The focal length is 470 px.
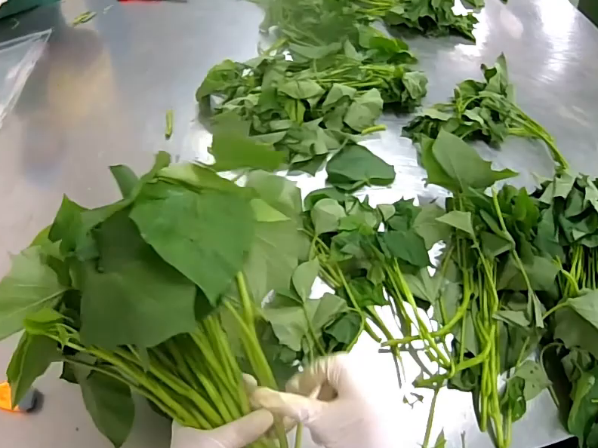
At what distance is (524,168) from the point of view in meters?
0.78

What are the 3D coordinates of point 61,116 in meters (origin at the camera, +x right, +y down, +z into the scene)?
(-0.815, -0.402, 1.444)

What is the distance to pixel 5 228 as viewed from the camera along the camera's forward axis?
607 mm

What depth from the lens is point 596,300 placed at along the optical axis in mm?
476

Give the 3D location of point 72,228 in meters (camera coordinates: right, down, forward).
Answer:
(-0.186, 0.000, 0.353)

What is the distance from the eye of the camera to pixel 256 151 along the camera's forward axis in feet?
1.07

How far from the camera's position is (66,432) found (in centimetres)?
45.3

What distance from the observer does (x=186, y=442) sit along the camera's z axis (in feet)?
1.08

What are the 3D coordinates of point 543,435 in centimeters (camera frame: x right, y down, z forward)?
(31.6, 25.2, 48.1)

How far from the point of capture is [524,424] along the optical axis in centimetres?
49.0

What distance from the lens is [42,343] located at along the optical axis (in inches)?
11.91

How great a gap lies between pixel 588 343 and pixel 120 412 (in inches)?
20.90

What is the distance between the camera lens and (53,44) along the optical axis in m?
1.23
